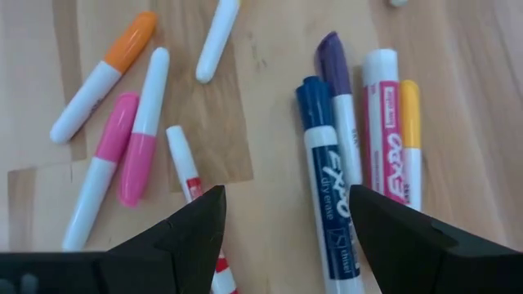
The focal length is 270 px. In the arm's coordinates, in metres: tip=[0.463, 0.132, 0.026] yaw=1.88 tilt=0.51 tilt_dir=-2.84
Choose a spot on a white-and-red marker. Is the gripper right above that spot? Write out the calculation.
White-and-red marker: at (192, 184)
Where the gripper would land: (281, 192)
Offset right in the image ~ -0.047 m
Offset up in the image ~ 0.004 m
Image right, in the arm's axes = (cos(yaw), sin(yaw)) = (cos(1.88), sin(1.88)) = (-0.304, 0.953)
Image up, in the arm's axes = (-sin(yaw), cos(yaw)) = (-0.953, -0.304)
Move = offset right * image right + offset up * image up = -0.047 * (-0.304, 0.953) + 0.004 * (-0.953, -0.304) = (0.010, -0.046) m
Goal = tip + move = (0.463, 0.132) + (0.010, -0.046) = (0.473, 0.086) m
Length of the move = sqrt(0.010**2 + (-0.046)**2) = 0.047 m
Lined up (within 0.02 m)? 0.047 >= 0.02, so no
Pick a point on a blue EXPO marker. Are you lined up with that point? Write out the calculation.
Blue EXPO marker: at (328, 196)
Where the gripper would land: (281, 192)
Offset right in the image ~ 0.022 m
Offset up in the image ~ -0.002 m
Image right, in the arm's axes = (cos(yaw), sin(yaw)) = (cos(1.88), sin(1.88)) = (-0.304, 0.953)
Image up, in the arm's axes = (-sin(yaw), cos(yaw)) = (-0.953, -0.304)
Move = offset right * image right + offset up * image up = 0.022 * (-0.304, 0.953) + (-0.002) * (-0.953, -0.304) = (-0.005, 0.022) m
Goal = tip + move = (0.463, 0.132) + (-0.005, 0.022) = (0.458, 0.154) m
Length of the move = sqrt((-0.005)**2 + 0.022**2) = 0.023 m
Lined up (within 0.02 m)? 0.023 >= 0.02, so no
